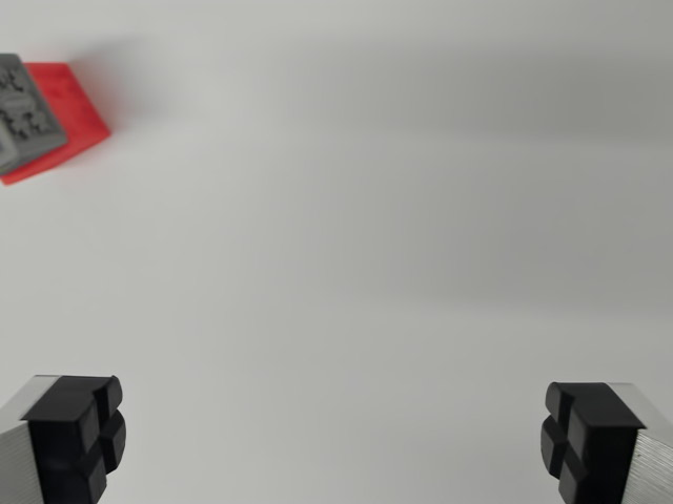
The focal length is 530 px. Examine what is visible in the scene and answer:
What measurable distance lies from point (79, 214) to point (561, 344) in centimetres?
37.2

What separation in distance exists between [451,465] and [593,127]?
11.38 inches

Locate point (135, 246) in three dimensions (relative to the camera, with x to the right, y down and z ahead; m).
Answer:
(-0.153, -0.005, 0.391)

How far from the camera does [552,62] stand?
348mm

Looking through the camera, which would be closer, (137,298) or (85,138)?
(85,138)

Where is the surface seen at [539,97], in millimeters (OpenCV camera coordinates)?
(129, -104, 355)

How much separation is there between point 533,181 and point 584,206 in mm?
42

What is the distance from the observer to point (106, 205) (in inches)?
15.03

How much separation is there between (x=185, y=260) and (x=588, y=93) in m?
0.30

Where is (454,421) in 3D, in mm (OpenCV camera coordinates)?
(90, 137, 437)

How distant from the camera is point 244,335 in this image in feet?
1.36

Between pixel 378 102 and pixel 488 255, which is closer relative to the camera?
pixel 378 102

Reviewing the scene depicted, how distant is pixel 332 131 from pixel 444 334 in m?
0.18

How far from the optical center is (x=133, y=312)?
408 millimetres

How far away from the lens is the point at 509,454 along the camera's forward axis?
44.6 centimetres

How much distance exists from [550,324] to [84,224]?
0.35 metres

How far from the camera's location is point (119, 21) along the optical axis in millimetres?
343

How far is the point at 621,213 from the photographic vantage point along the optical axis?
1.248 feet

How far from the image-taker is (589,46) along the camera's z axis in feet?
1.13

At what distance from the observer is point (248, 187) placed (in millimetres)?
377

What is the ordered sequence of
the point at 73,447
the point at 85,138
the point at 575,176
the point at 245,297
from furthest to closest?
the point at 245,297
the point at 575,176
the point at 85,138
the point at 73,447

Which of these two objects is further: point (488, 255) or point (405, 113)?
point (488, 255)

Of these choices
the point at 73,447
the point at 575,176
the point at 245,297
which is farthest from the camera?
the point at 245,297
